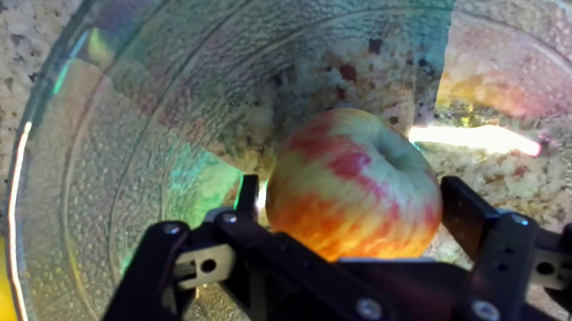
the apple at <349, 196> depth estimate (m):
0.13
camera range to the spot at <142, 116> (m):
0.14
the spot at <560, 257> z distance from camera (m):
0.11
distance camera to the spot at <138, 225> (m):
0.16
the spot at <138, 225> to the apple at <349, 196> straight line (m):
0.11
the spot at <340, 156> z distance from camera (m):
0.13
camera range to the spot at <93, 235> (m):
0.14
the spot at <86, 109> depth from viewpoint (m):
0.12
